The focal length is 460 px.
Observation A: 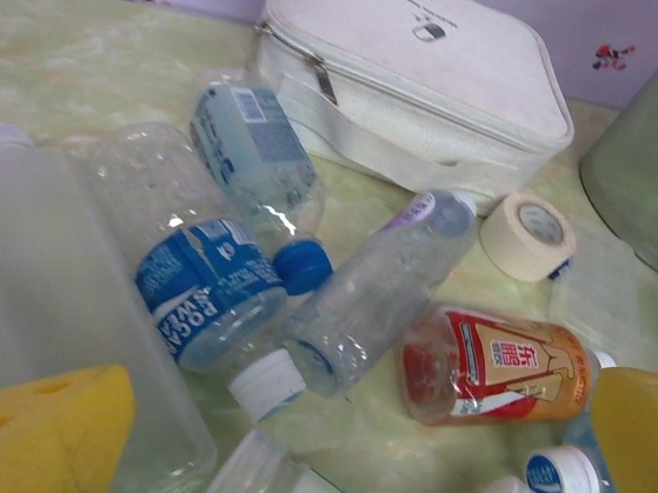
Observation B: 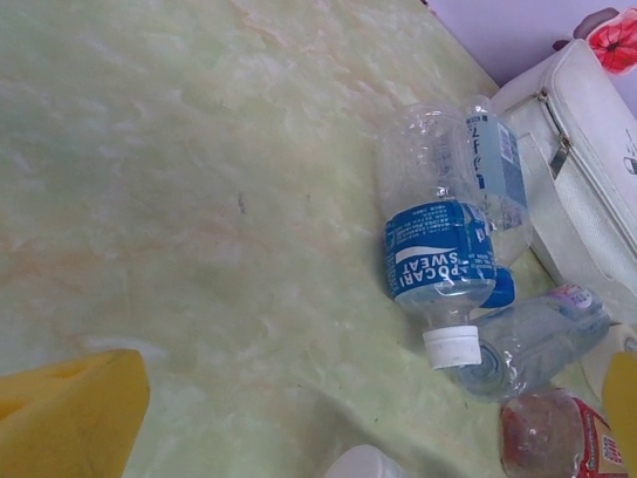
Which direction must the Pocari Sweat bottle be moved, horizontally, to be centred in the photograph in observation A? right
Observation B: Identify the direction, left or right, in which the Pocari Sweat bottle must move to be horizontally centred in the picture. left
